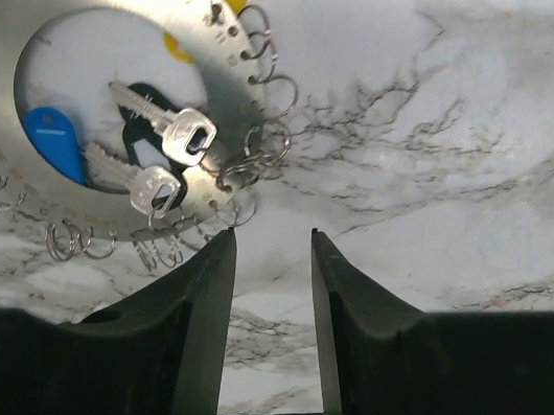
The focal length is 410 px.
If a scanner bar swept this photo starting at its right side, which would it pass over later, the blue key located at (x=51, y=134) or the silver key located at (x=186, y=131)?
The blue key.
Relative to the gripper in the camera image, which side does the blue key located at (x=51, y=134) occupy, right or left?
Left.
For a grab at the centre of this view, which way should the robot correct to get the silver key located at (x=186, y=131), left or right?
Left.
